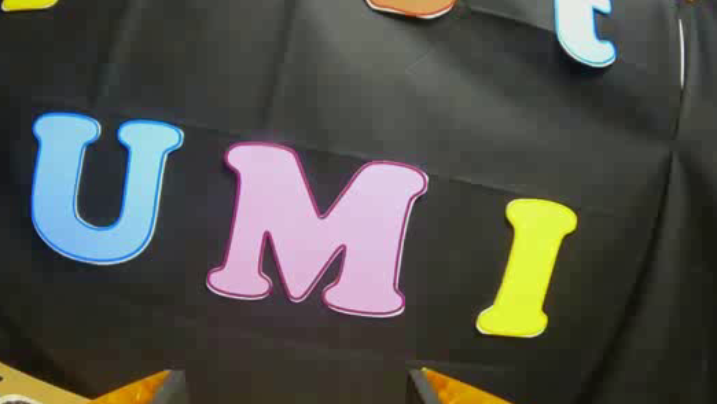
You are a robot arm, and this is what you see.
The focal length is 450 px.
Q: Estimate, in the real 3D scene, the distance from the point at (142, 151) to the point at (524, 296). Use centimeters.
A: around 78.5 centimeters
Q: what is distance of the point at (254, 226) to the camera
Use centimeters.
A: around 77.0 centimeters
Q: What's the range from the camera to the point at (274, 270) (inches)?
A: around 30.5 inches
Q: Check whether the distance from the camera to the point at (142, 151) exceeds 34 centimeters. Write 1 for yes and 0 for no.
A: 1
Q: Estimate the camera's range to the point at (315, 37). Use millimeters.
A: around 788 millimeters
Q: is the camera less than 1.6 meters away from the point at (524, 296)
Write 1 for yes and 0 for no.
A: 1
